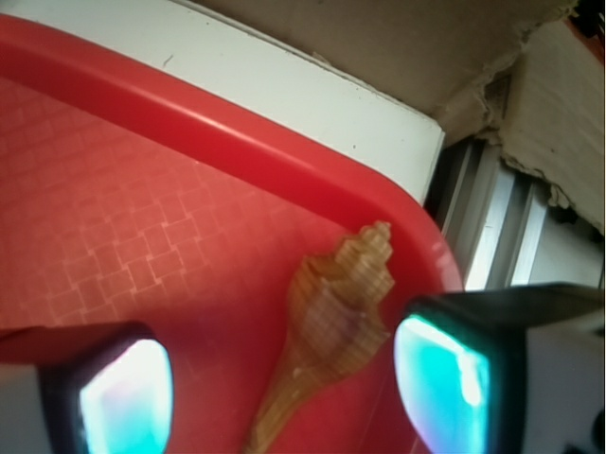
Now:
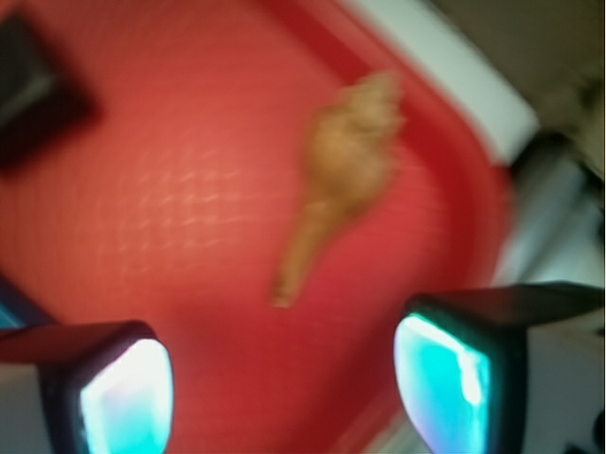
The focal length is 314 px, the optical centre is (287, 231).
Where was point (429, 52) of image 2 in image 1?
[327, 70]
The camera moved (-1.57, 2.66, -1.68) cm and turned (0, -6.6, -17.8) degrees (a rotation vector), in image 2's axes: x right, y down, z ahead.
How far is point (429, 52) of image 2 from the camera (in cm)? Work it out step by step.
Same point in image 1: (327, 70)
Lens distortion: too large to triangulate
Depth by eye ≈ 13.4 cm
